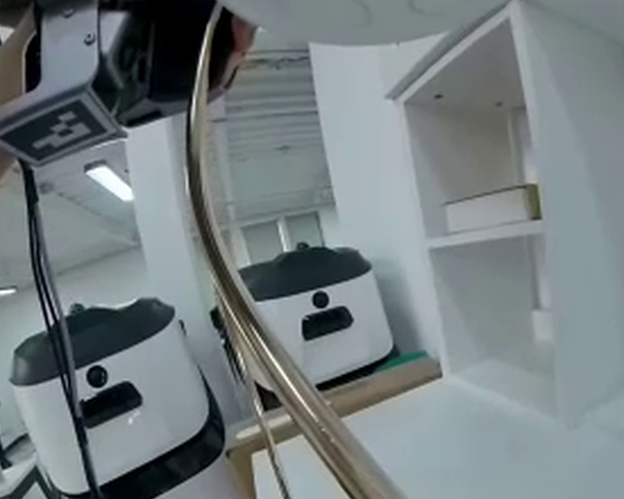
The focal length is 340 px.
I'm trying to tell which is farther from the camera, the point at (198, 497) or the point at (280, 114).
the point at (280, 114)

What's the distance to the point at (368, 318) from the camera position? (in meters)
1.158 metres

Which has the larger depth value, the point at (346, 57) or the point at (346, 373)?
the point at (346, 57)

